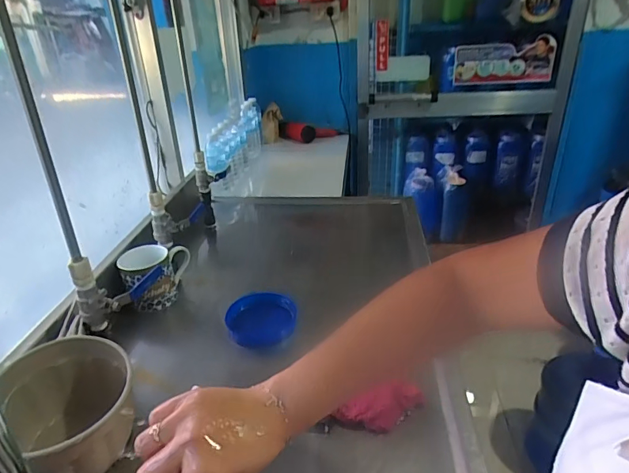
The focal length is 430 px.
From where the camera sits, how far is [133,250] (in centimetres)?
80.6

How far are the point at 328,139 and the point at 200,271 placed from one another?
3.507 feet

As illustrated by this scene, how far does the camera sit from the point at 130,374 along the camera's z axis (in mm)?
534

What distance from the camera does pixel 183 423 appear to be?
1.074ft

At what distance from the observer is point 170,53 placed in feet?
3.375

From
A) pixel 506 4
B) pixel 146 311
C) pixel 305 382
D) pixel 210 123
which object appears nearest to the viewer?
pixel 305 382

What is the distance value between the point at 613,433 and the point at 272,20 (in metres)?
1.894

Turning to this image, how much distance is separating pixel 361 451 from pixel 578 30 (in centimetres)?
191.3

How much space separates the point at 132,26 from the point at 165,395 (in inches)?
33.51

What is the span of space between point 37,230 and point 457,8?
2310 millimetres

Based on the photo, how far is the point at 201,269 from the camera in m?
1.077

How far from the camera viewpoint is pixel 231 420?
1.117 feet

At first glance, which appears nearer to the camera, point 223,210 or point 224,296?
point 224,296

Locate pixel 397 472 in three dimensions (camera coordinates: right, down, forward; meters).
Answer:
(0.102, 0.289, 0.525)

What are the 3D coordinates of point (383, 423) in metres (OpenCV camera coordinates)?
(0.093, 0.251, 0.575)

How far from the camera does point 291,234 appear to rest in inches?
44.46

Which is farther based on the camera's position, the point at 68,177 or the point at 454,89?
the point at 454,89

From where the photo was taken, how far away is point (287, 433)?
355mm

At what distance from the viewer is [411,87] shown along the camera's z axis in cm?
216.0

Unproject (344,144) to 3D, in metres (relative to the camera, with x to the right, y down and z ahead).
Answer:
(0.142, -0.440, 2.049)

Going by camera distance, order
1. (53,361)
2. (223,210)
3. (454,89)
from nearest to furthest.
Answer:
1. (53,361)
2. (223,210)
3. (454,89)

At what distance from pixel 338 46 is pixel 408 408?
65.27 inches

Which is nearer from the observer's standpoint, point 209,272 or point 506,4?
point 209,272
